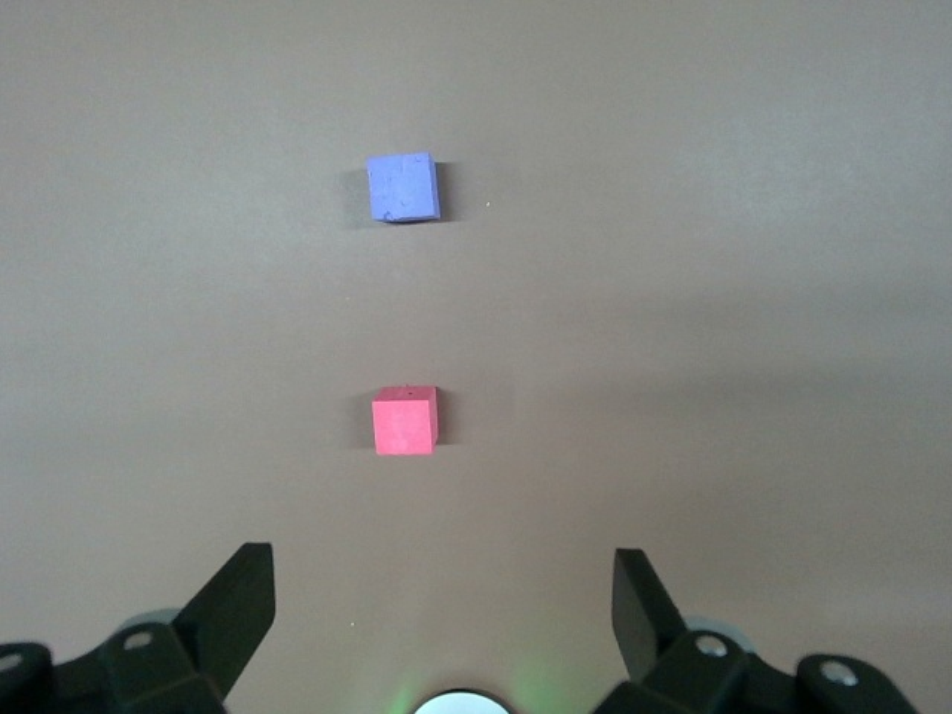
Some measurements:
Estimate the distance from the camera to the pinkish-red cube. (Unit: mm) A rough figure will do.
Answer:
602 millimetres
